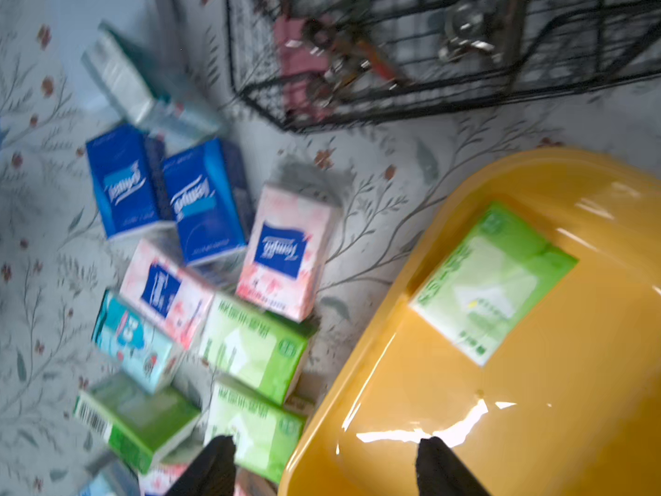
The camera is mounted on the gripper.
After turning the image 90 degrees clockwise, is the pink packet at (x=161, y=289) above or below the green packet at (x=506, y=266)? above
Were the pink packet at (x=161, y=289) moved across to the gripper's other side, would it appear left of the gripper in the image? no
